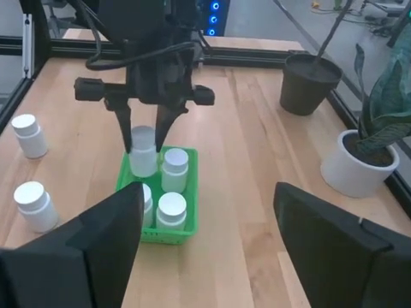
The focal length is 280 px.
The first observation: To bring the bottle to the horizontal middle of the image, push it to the right.
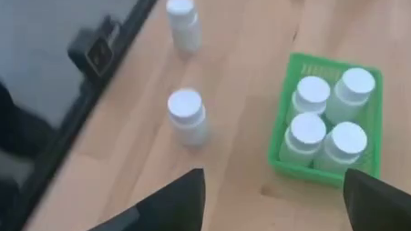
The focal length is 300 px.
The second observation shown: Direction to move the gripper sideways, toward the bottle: right.
